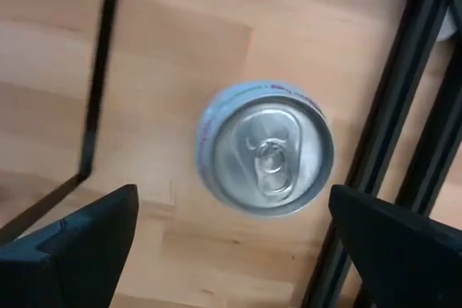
Question: The shelf leg seen at (93, 102) is the target. How far do I shift sideways and vertically to align? Answer in m. Number only. Count right and up as positive.
Answer: (-0.112, 0.014)

Question: Operator question: is the can seen at (266, 147) to the gripper's left in this view?
Answer: no

Question: So is the black rail seen at (387, 154) left of the fingers, or right of them?
Answer: right

Question: How far forward of the tool tip is the black rail seen at (387, 154), along the tool axis? Answer in m. Number only.
Answer: 0.127

